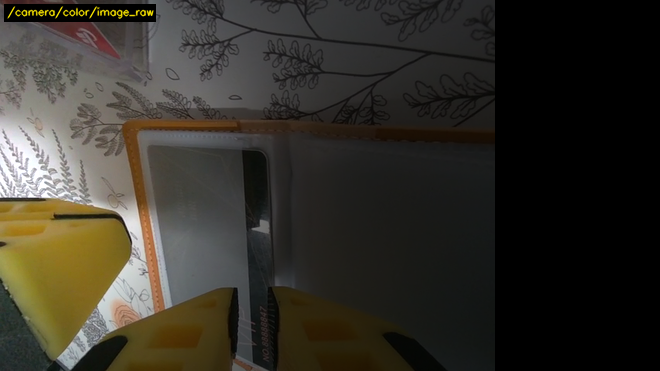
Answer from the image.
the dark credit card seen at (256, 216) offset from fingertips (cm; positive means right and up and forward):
(0.1, 2.1, 1.5)
